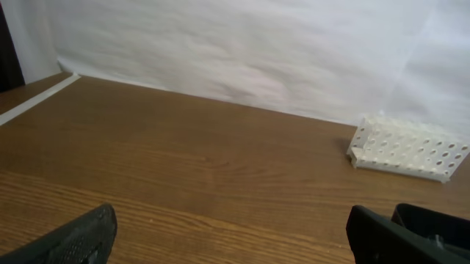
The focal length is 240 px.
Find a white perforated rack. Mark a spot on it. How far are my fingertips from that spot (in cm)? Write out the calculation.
Where the fingertips would meet: pixel (230, 220), depth ≈ 9.7 cm
White perforated rack: pixel (397, 146), depth ≈ 42.7 cm
Forward = object depth - fingertip depth = 42.7 - 9.7 = 33.0 cm
Right of the fingertips ≈ 30.2 cm
Down from the fingertips ≈ -1.1 cm
Distance = sqrt(forward^2 + right^2 + down^2) = sqrt(33.0^2 + 30.2^2 + (-1.1)^2) = 44.7 cm
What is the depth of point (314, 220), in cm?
32.6
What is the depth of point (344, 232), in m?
0.31
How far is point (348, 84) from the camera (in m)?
0.57
